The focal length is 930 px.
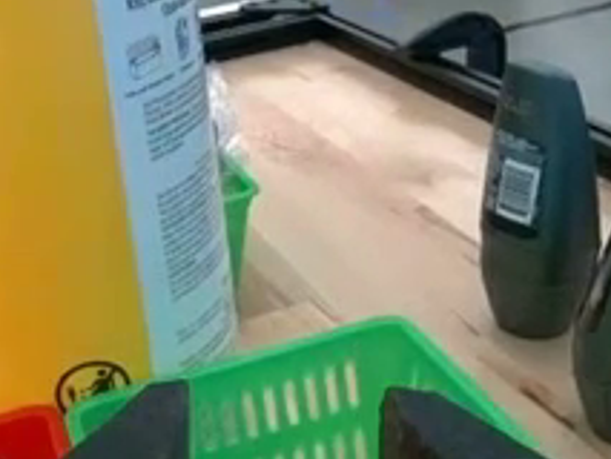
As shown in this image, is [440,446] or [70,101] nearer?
[440,446]

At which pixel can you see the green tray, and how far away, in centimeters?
[337, 440], 30.7 centimeters

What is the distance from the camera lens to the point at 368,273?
445 mm

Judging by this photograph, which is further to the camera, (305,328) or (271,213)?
(271,213)

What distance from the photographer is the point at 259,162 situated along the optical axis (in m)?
0.576

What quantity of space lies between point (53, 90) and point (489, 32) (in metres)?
0.507

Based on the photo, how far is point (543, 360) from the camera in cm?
37.6

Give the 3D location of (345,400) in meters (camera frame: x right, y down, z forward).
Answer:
(0.012, 0.056, 0.304)

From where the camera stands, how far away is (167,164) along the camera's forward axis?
0.264m

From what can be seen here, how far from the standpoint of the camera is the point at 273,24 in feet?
2.599

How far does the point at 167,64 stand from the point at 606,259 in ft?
0.503

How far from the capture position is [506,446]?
8.8 centimetres

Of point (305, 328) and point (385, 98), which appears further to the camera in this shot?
point (385, 98)

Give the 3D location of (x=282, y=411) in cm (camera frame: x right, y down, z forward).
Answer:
(-0.8, 5.8, 29.6)

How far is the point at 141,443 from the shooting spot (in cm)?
8.4

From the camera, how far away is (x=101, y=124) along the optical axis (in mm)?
244

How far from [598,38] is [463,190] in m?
3.354

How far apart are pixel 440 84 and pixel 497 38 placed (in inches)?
2.93
